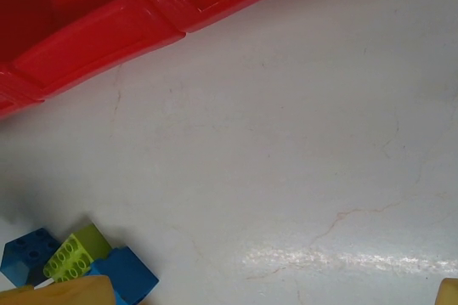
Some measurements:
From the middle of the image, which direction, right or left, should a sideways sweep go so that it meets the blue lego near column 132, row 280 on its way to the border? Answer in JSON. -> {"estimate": "left"}
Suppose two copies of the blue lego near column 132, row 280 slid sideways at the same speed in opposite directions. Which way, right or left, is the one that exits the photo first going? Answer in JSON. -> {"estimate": "left"}
